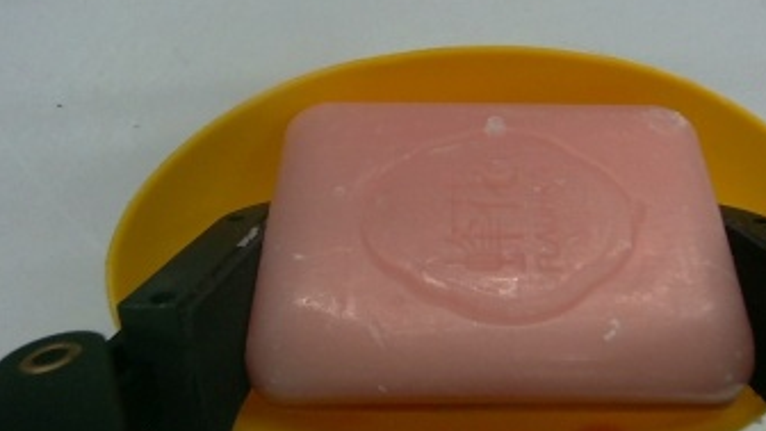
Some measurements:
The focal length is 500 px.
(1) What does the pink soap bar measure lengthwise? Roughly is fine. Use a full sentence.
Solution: The longest measurement of the pink soap bar is around 3 in.
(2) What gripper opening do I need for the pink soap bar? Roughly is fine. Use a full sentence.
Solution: The pink soap bar has a width of 2 in.
